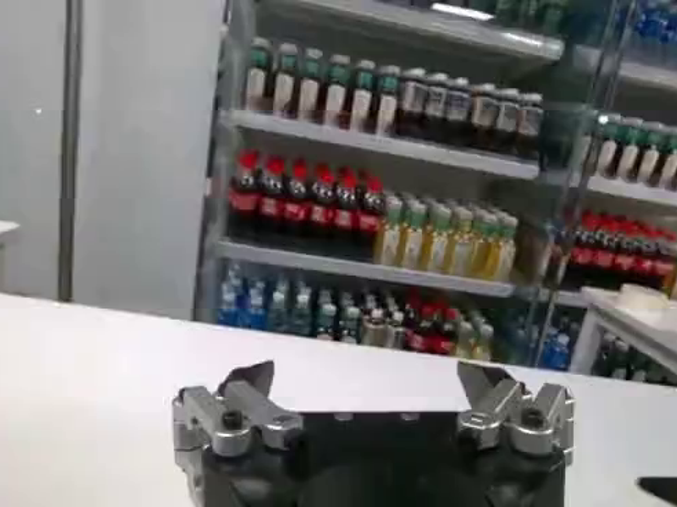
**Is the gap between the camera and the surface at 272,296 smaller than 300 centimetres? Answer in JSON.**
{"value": true}

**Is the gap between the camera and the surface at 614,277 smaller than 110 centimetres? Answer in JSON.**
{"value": false}

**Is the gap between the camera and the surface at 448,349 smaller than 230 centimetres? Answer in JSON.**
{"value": true}

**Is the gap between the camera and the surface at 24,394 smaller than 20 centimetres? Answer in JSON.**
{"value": false}

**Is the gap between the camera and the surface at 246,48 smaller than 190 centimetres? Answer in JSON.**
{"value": true}

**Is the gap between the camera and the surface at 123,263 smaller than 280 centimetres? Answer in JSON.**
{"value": true}

